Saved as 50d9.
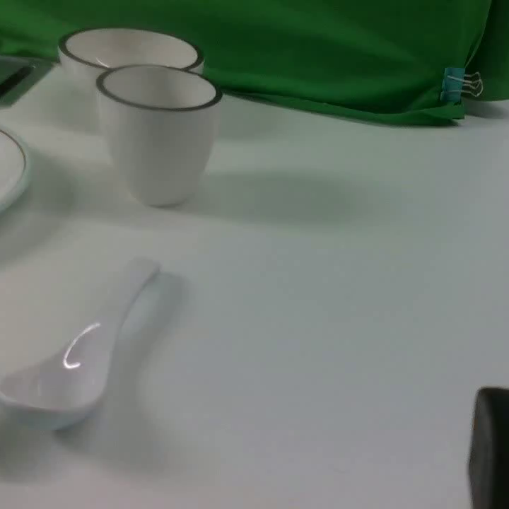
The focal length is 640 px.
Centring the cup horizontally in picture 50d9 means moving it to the right.
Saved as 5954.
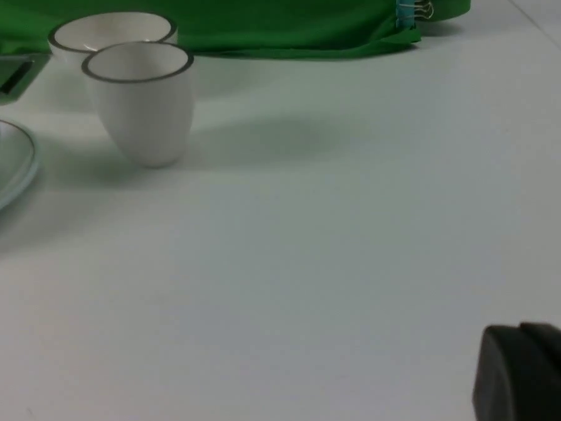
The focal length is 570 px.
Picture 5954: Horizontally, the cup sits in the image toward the left.
